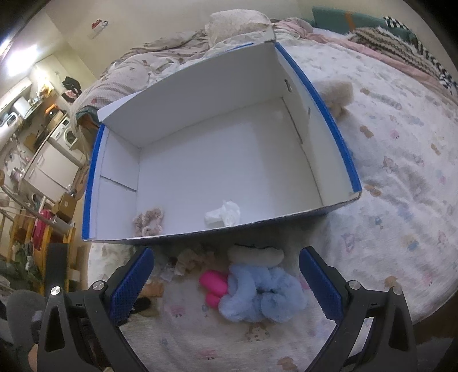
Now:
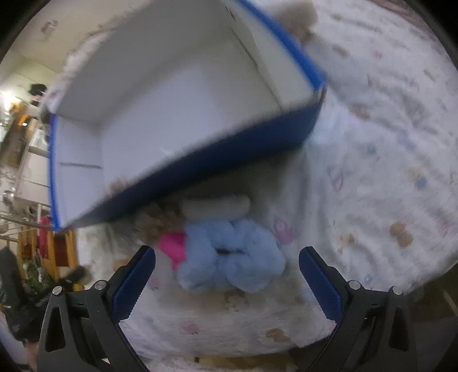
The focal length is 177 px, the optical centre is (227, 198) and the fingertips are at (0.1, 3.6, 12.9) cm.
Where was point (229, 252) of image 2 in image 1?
[264, 292]
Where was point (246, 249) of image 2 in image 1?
[281, 290]
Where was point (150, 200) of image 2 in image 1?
[193, 240]
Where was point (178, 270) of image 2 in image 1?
[220, 301]
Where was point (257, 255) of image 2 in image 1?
[290, 295]
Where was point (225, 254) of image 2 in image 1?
[260, 293]
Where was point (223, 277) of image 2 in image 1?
[257, 311]
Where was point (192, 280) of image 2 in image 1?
[235, 310]
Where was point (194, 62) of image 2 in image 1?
[246, 121]
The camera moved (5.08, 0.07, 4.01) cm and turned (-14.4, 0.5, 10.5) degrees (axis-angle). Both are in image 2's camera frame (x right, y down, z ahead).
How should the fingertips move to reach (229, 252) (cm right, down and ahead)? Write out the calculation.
Same point in image 1: (264, 292)
Lens distortion: too large to triangulate
Depth by eye ≈ 14.8 cm
Right of the camera ≈ 0.2 cm
Down from the camera ≈ 4.7 cm
Offset = (right, down, depth) - fingertips = (0.2, 4.7, 14.8) - (0.1, 3.6, 12.9) = (0.1, 1.1, 1.9) cm
If I closed now, would that point be between the fingertips? no
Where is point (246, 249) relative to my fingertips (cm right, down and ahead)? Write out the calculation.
Same point in image 1: (281, 290)
Lens distortion: too large to triangulate
Depth by eye ≈ 13.6 cm
Right of the camera ≈ 1.5 cm
Down from the camera ≈ 4.1 cm
Offset = (right, down, depth) - fingertips = (1.5, 4.1, 13.6) - (0.1, 3.6, 12.9) = (1.4, 0.5, 0.7) cm
If I closed now, would that point be between the fingertips? maybe
